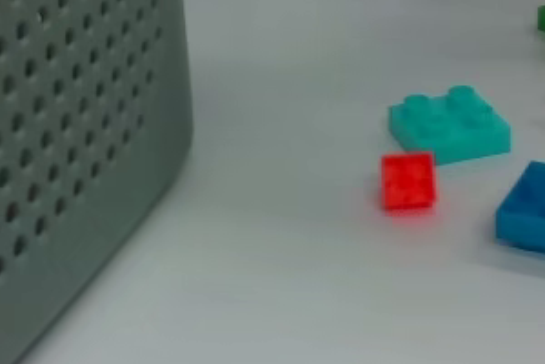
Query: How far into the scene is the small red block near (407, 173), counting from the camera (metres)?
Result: 0.346 m
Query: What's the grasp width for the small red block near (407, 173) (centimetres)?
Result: 1.6 cm
